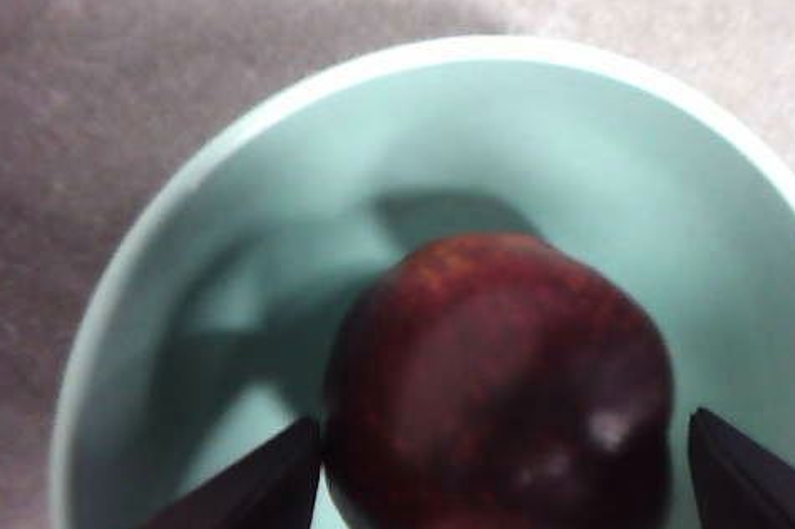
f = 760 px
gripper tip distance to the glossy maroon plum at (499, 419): 0.026 metres
